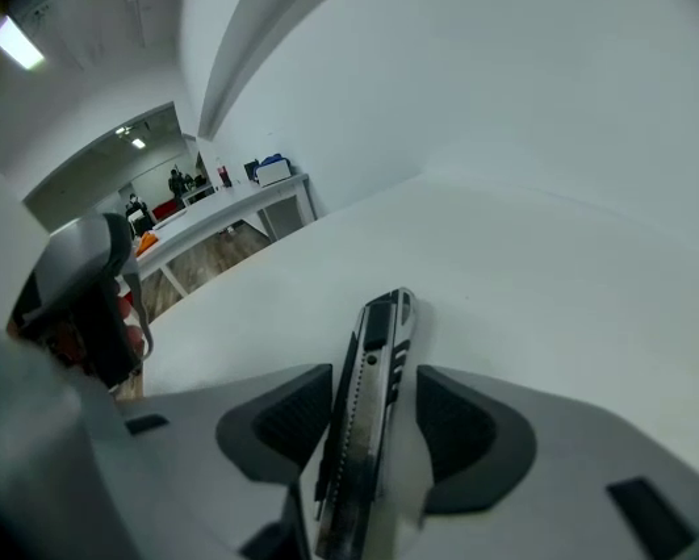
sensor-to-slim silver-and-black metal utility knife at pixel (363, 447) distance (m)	0.085
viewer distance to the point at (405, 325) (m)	0.124
